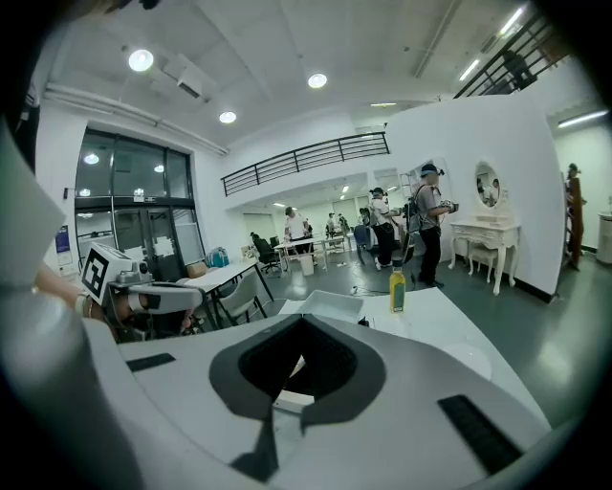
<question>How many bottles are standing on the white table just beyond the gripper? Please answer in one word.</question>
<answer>One</answer>
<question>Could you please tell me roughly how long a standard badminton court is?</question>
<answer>A standard badminton court is 13.4 metres long, or about 44 feet.</answer>
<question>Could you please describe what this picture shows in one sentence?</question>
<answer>A fisheye view over a gripper shows a bright, white-walled room with tables, chairs, a white vanity with an oval mirror, and several people standing in the background.</answer>
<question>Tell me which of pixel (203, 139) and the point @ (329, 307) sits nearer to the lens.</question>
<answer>The point @ (329, 307) is closer to the camera.</answer>
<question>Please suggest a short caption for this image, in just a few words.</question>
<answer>Gripper's view of a busy indoor workspace</answer>
